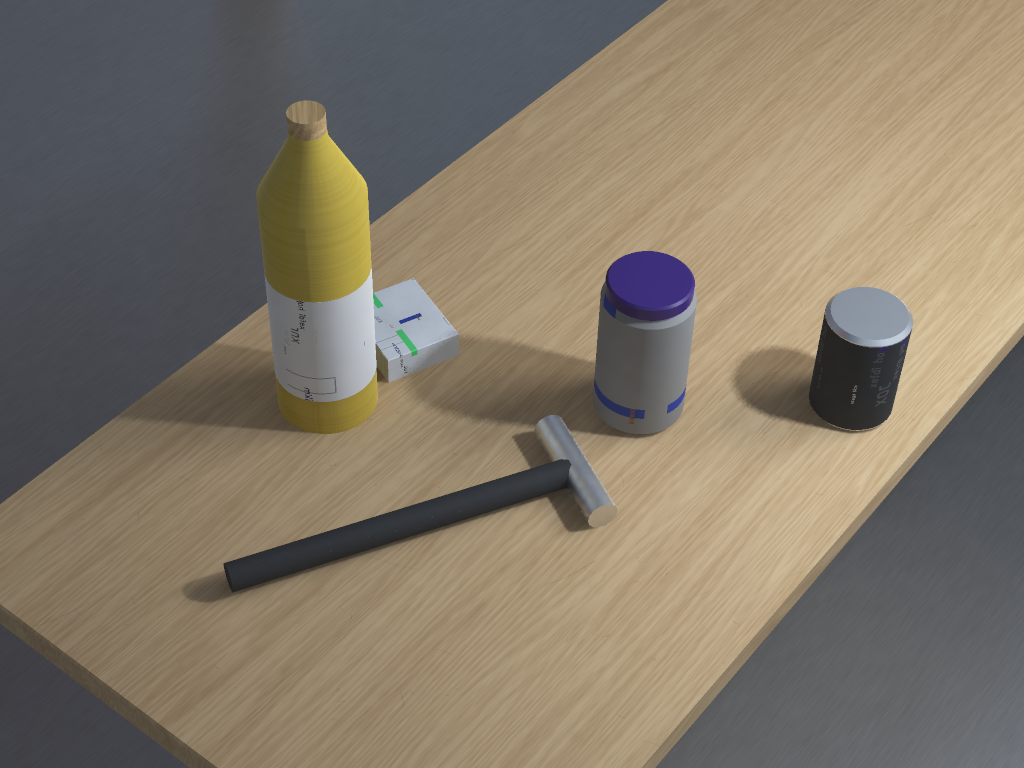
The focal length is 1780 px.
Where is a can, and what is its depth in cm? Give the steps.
Location: (860, 358)
Endpoints: (843, 428), (875, 288)
Apparent size = sqrt((875 - 843)^2 + (428 - 288)^2) = 144 px
Actual size: about 12.6 cm
Depth = focal length * actual size / apparent size = 1780 * 12.6 / 144 = 155.8 cm
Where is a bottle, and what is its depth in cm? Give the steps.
Location: (318, 278)
Endpoints: (264, 270), (370, 263)
Apparent size = sqrt((370 - 264)^2 + (270 - 263)^2) = 106 px
Actual size: about 8.5 cm
Depth = focal length * actual size / apparent size = 1780 * 8.5 / 106 = 142.7 cm
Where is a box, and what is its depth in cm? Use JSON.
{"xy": [410, 331], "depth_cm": 159.6}
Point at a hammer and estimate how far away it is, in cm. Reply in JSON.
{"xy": [440, 512], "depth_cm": 145.3}
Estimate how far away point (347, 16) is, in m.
3.320
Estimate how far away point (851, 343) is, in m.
1.485
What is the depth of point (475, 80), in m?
3.185
